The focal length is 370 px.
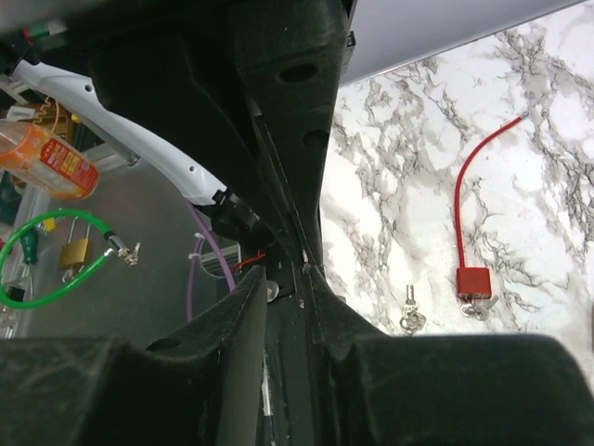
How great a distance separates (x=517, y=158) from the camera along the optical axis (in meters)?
0.46

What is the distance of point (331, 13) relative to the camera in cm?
6.5

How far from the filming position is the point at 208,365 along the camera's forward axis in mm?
63

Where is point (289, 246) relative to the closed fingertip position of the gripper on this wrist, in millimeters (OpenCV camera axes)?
(2, -11, 4)

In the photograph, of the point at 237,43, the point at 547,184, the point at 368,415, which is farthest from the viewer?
the point at 547,184

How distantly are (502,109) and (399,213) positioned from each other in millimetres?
208

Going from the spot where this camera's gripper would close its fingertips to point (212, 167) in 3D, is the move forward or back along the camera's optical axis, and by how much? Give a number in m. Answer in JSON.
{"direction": "back", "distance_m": 0.040}

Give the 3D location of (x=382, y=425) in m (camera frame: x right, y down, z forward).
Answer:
(0.008, 0.019, 0.033)

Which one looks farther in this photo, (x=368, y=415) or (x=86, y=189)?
(x=86, y=189)

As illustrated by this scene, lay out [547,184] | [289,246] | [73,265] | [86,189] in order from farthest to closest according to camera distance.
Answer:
1. [86,189]
2. [73,265]
3. [547,184]
4. [289,246]

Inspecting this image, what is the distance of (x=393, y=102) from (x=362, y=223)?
214 mm

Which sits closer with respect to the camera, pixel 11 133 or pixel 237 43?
pixel 237 43

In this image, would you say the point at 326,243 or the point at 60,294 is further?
the point at 60,294

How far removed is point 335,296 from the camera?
0.11 m

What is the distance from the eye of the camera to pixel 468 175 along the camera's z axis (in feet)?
1.54

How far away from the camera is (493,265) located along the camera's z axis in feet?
1.34

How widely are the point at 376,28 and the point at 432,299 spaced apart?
0.44 meters

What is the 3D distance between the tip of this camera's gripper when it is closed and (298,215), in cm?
2.7

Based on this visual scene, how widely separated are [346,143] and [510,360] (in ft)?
1.79

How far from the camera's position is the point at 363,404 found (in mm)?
39

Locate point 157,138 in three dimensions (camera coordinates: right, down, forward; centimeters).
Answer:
(-13.1, -7.9, 33.5)

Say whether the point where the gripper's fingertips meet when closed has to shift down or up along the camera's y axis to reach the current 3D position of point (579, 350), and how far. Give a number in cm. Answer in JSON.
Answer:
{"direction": "down", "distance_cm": 10.1}

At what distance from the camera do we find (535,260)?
15.60 inches

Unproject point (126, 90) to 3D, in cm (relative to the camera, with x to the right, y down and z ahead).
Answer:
(-3.4, -2.6, 7.0)

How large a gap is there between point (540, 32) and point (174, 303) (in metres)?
0.67

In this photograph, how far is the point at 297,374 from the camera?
1.393 feet

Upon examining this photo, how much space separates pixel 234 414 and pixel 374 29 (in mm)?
631
